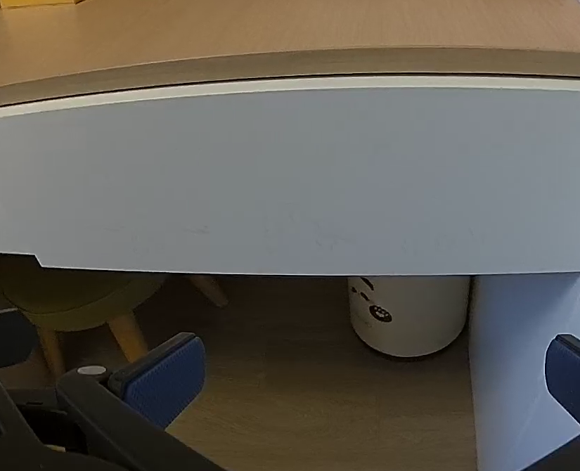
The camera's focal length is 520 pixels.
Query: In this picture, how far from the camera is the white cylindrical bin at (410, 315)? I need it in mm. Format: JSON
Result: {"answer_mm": 935}
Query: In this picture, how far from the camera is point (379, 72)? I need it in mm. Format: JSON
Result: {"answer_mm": 299}
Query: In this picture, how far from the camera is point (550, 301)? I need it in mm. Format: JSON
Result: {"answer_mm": 457}
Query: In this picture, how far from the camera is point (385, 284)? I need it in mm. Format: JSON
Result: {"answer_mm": 902}
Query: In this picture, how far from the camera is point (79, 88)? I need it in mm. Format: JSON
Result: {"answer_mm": 333}
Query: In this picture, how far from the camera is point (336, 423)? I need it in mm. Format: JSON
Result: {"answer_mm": 955}
